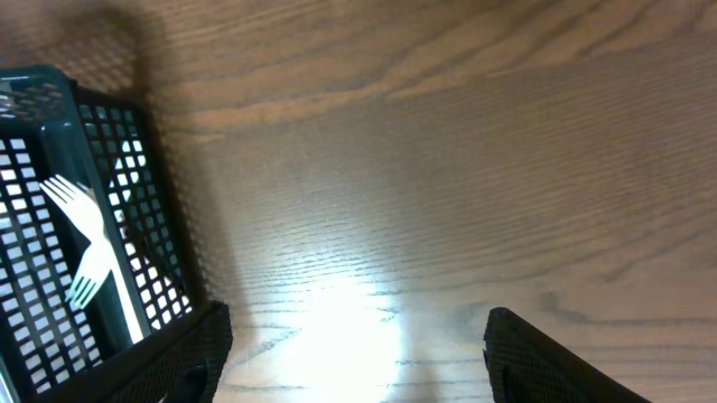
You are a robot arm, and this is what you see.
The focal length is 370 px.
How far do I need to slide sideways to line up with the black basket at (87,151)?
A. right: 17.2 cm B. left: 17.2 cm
B
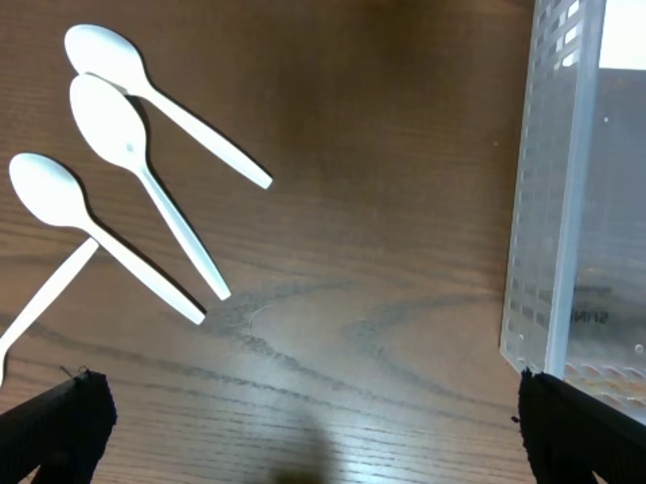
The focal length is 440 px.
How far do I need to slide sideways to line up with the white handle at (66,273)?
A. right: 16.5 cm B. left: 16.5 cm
B
